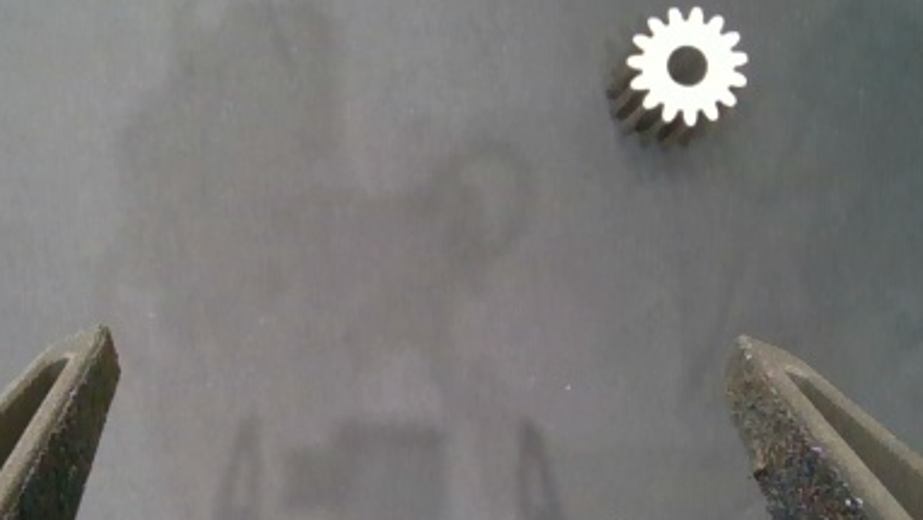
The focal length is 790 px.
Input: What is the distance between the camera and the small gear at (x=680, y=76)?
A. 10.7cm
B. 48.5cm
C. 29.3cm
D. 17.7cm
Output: C
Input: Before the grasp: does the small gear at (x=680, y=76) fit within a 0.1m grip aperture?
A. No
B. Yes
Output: B
